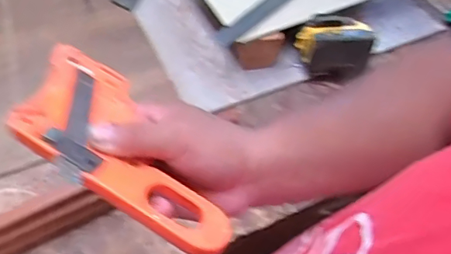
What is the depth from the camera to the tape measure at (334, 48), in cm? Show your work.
Opposite edges: (293, 41), (375, 41)
True size parallel to the image plane ≈ 12.9 cm
Size in the image = 375 - 293 = 82 px
Focal length ≈ 510 px
Distance from the camera = focal length × true size / size in the image = 510 × 12.9 / 82 = 80.2 cm
